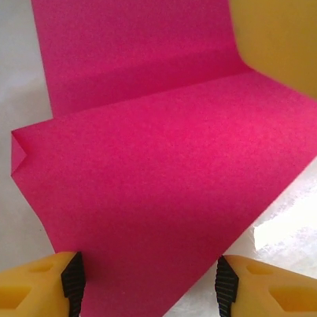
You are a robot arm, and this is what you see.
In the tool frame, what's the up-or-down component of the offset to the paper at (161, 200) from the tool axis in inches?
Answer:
Move 0.6 inches up.
